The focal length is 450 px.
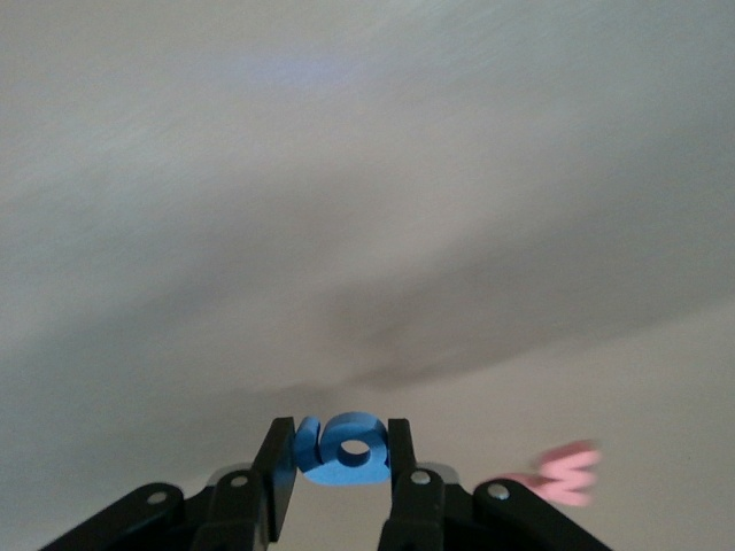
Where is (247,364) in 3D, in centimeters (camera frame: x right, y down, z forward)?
(-5.5, 3.9, 19.8)

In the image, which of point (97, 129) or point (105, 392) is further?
point (105, 392)

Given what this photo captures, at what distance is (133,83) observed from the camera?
158 millimetres

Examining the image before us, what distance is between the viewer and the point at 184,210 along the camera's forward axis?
0.571ft

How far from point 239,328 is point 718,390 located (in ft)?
0.76

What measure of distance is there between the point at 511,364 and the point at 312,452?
103 millimetres

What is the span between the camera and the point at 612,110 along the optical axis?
0.17 meters

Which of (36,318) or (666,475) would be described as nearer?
(36,318)

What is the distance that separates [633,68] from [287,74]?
0.418 ft

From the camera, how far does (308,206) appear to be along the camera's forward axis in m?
0.18

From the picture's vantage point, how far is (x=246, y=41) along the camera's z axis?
155 millimetres

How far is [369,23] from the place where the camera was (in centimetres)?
15.5

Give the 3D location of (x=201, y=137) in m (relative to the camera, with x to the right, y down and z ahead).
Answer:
(-0.063, -0.052, 0.165)

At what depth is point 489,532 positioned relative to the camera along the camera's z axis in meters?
0.10

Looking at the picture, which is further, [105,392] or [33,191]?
[105,392]

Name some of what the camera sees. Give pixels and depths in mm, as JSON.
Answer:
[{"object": "pink letter", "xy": [563, 473], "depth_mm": 219}, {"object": "blue letter", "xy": [342, 451], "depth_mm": 154}]

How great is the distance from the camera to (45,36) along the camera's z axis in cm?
15.1

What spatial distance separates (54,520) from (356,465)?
182 mm
